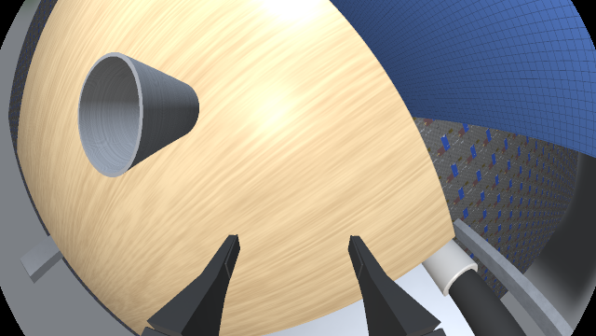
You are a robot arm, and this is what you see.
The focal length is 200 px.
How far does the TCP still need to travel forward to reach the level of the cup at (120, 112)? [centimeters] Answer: The along-axis distance from the fingertips to the cup at (120, 112) works out to 6.2 centimeters.
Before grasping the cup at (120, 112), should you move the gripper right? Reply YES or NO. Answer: NO.
